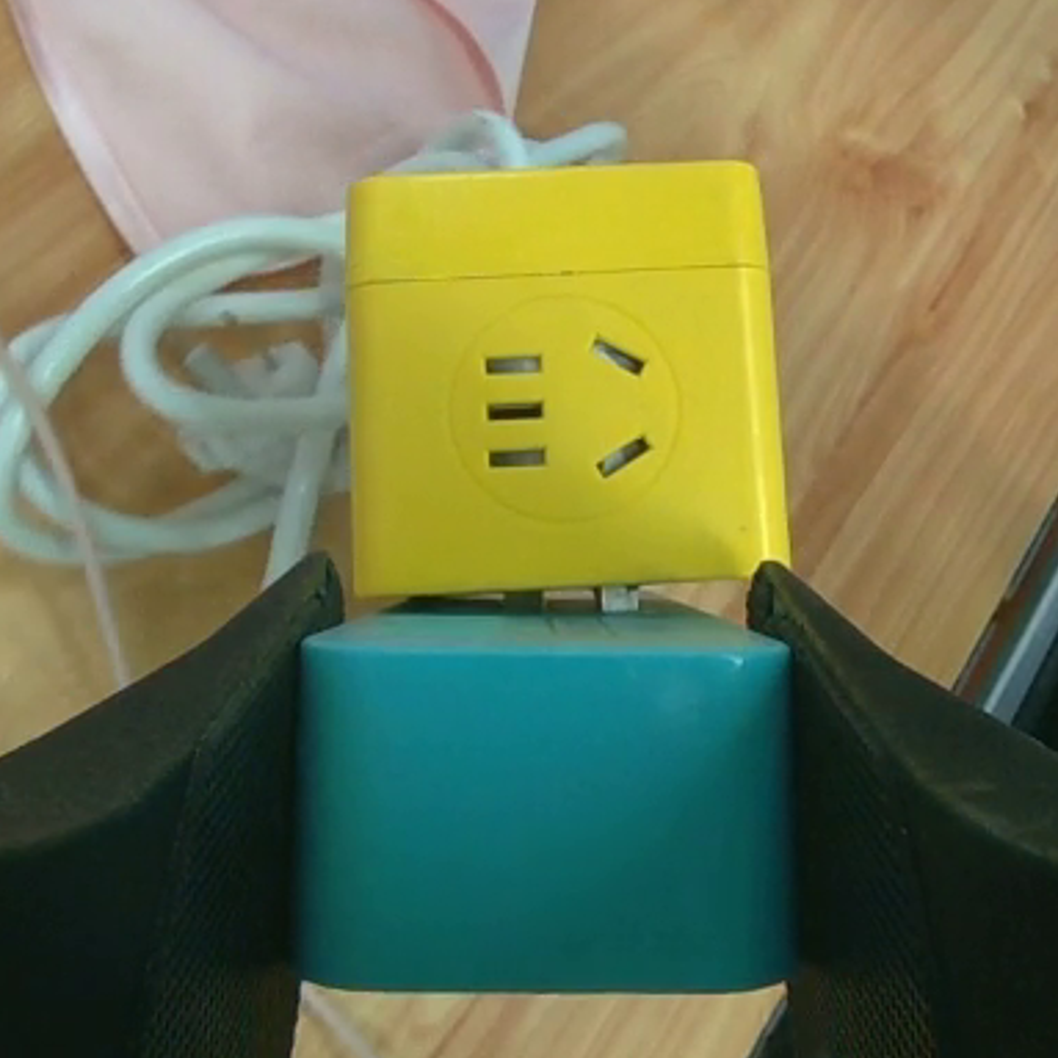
In terms of width, is the yellow cube socket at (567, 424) larger than 0.08 meters?
1. Yes
2. No

2. No

To get the teal plug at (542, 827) to the yellow cube socket, which way does it have to go in the frame: down or up?
1. down
2. up

2. up

